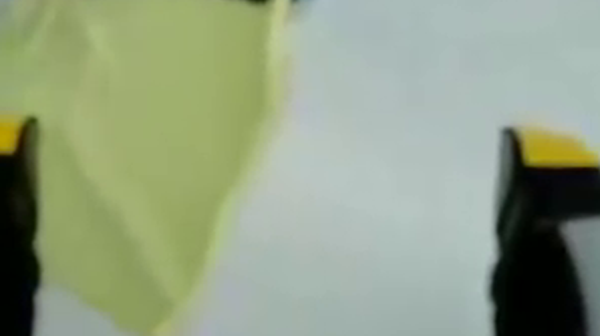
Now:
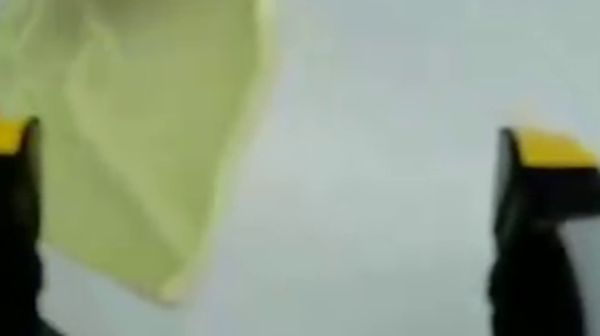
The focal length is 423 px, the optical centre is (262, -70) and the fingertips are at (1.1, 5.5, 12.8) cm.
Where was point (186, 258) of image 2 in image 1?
[179, 300]
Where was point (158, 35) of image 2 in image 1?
[164, 60]
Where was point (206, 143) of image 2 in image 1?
[208, 183]
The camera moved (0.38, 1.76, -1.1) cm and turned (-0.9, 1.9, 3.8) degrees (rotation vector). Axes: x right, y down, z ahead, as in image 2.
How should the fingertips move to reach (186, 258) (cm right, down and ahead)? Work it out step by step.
Same point in image 1: (179, 300)
Lens distortion: too large to triangulate
Depth: about 15.0 cm
Right of the camera: about -3.5 cm
Down from the camera: about 15.2 cm
Offset = (right, down, depth) - fingertips = (-3.5, 15.2, 15.0) - (1.1, 5.5, 12.8) = (-4.6, 9.7, 2.2) cm
Between the fingers? no
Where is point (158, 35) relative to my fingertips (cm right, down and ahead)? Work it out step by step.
Same point in image 1: (164, 60)
Lens distortion: too large to triangulate
Depth: about 29.6 cm
Right of the camera: about -7.6 cm
Down from the camera: about 7.7 cm
Offset = (right, down, depth) - fingertips = (-7.6, 7.7, 29.6) - (1.1, 5.5, 12.8) = (-8.7, 2.2, 16.8) cm
Between the fingers? no
